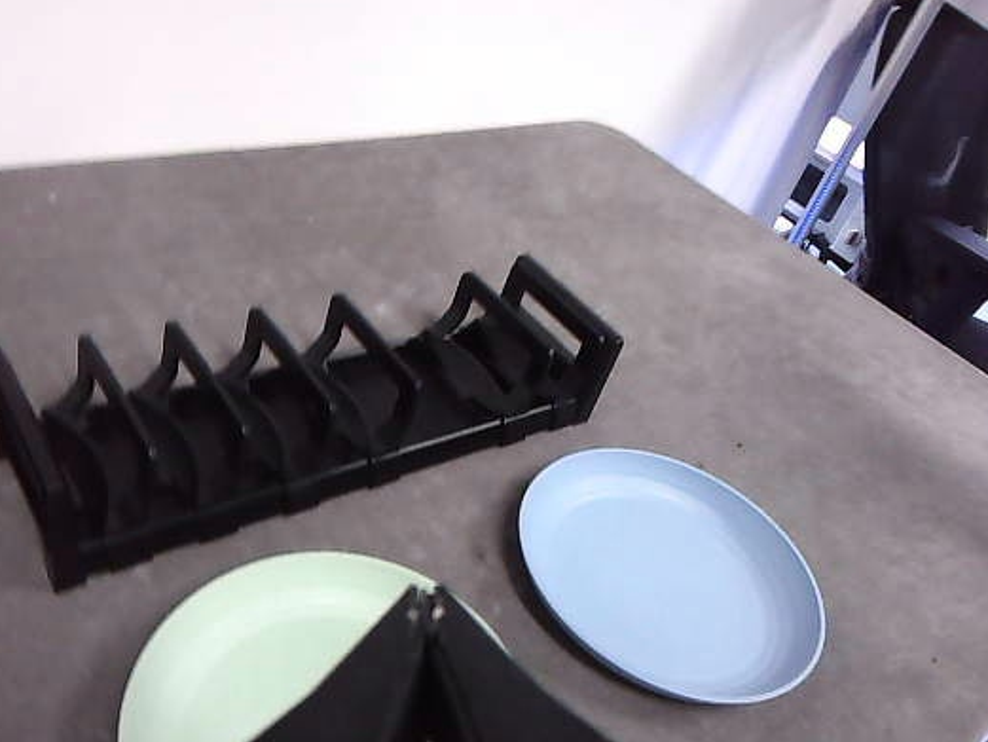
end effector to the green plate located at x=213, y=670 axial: 254 mm.
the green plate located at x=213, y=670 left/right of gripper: Left.
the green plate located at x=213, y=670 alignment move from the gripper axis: Left by 108 mm, down by 190 mm.
